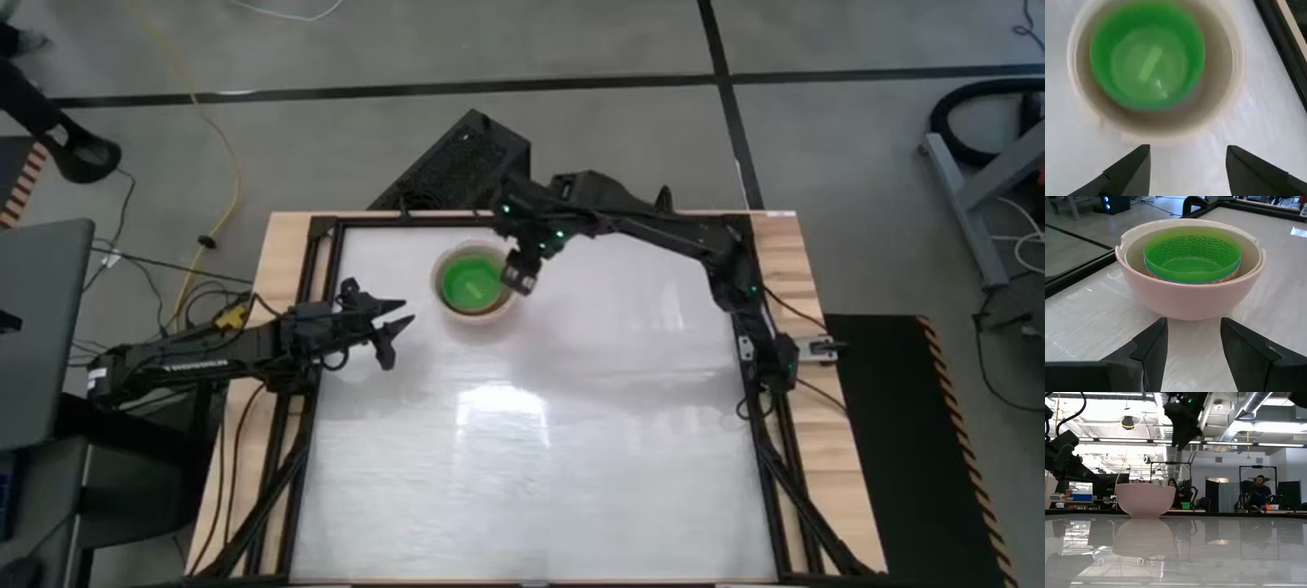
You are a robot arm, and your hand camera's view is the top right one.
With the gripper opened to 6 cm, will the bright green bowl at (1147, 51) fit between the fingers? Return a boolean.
False
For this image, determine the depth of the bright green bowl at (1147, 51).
About 274 mm.
